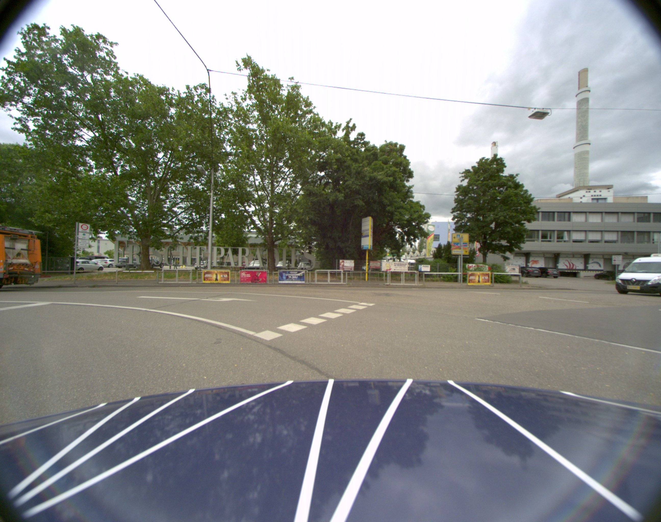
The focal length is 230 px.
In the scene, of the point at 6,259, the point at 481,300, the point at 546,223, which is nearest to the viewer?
the point at 481,300

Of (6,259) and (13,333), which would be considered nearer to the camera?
(13,333)

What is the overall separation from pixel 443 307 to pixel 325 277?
12.2 metres

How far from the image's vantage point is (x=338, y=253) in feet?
68.1

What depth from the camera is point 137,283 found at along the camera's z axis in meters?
16.5

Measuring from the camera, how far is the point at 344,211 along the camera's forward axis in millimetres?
20434

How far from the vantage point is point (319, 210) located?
17.5 meters

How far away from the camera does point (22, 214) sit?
21.6 metres

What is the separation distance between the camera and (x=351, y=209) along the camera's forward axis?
1761cm

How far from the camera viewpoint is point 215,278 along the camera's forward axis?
630 inches

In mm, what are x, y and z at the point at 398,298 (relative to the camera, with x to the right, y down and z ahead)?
(3025, 1556, 10462)

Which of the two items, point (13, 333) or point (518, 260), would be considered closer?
point (13, 333)

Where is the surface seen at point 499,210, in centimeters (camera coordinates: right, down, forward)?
(1403, -447, 1939)

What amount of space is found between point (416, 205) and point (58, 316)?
2184 centimetres

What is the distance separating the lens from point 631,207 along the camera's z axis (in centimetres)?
3816

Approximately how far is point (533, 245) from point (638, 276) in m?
29.3

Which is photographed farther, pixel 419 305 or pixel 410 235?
pixel 410 235

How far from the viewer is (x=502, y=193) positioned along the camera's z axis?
21.4 m

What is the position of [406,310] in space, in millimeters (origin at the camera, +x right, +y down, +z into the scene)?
(2507, 1584, 7803)

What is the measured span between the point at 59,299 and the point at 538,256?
58.3 meters

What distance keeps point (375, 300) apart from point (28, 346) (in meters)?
9.25

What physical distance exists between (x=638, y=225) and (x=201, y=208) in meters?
65.6

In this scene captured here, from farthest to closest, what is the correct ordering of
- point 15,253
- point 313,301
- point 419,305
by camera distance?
point 15,253
point 313,301
point 419,305
